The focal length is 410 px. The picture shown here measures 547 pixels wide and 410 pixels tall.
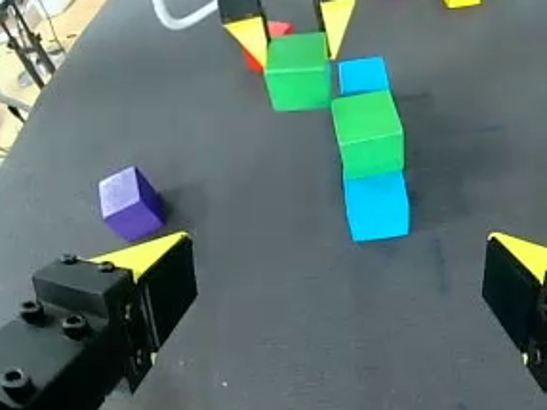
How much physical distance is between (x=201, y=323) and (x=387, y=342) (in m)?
0.10

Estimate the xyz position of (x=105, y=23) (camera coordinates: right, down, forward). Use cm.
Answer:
(-22.0, -20.7, 43.8)

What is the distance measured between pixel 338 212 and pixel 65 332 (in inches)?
7.07

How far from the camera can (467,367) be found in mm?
164

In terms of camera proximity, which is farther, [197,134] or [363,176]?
[197,134]

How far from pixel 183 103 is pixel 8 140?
1.89m

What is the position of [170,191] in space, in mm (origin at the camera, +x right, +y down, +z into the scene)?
(-69, -6, 268)

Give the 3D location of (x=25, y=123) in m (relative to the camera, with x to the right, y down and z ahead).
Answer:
(-0.268, -0.065, 0.367)

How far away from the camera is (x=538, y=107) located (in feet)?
0.72

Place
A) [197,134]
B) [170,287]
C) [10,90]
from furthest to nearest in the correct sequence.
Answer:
[10,90]
[197,134]
[170,287]

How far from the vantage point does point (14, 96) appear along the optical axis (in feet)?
6.39

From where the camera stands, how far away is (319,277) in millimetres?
210

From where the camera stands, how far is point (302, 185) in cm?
24.3

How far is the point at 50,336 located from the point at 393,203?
6.34 inches

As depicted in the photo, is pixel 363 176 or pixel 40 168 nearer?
pixel 363 176

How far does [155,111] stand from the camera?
0.32m

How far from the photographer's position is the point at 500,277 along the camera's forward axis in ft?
0.30

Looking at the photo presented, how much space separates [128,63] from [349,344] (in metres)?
0.33

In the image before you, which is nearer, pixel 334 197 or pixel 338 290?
pixel 338 290

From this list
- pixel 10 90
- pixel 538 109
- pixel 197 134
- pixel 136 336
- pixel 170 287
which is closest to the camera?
pixel 136 336

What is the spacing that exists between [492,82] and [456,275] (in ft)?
0.48

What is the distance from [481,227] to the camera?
0.644 ft

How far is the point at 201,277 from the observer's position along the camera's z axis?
229 millimetres
